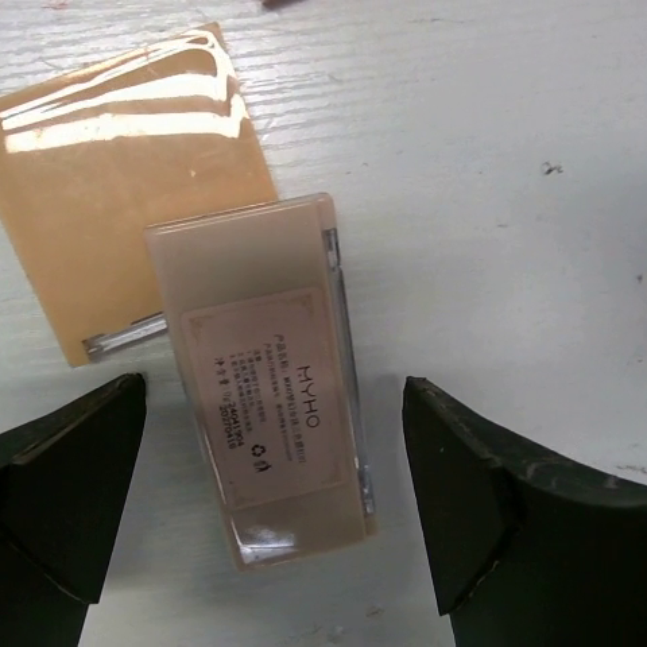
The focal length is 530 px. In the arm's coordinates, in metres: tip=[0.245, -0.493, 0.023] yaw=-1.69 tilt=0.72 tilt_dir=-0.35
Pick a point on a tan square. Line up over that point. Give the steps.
Tan square: pixel (111, 231)
Where the gripper would land: (270, 388)
Offset right in the image ≈ -0.039 m
Offset up in the image ≈ 0.044 m
Image right, in the arm's axes = (cos(yaw), sin(yaw)) = (cos(-1.69), sin(-1.69)) = (-0.119, -0.993)
Image up, in the arm's axes = (-sin(yaw), cos(yaw)) = (0.993, -0.119)
Move = offset right × image right + offset up × image up = -0.039 × (-0.119, -0.993) + 0.044 × (0.993, -0.119) = (0.048, 0.033) m
Target = tip + move = (0.245, -0.493) + (0.048, 0.033) = (0.293, -0.460) m
Distance to move = √(0.048² + 0.033²) = 0.058 m
Lined up before moving (within 0.02 m)? 0.058 ≥ 0.02, so no
